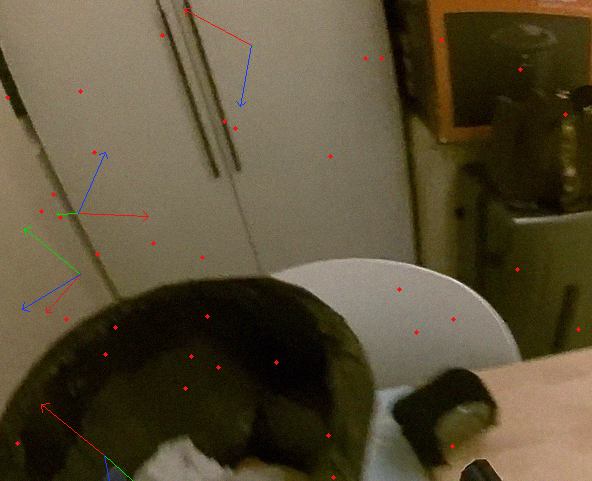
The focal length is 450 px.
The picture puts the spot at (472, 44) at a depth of 83.9 cm.
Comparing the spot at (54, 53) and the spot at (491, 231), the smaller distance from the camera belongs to the spot at (491, 231).
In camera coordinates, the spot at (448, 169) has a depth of 106.4 cm.
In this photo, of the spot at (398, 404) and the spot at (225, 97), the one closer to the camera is the spot at (398, 404).
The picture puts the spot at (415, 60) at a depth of 102.1 cm.
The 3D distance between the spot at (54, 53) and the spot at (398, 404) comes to 120.8 cm.
